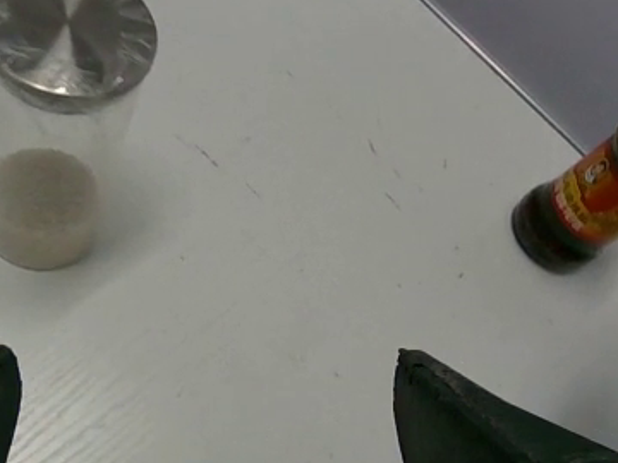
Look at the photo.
the spot at pixel x=273, y=235 distance to camera: 42.8 centimetres
the spot at pixel x=218, y=323 distance to camera: 38.3 centimetres
the spot at pixel x=534, y=422 distance to camera: 10.1 centimetres
the spot at pixel x=514, y=314 distance to camera: 47.7 centimetres
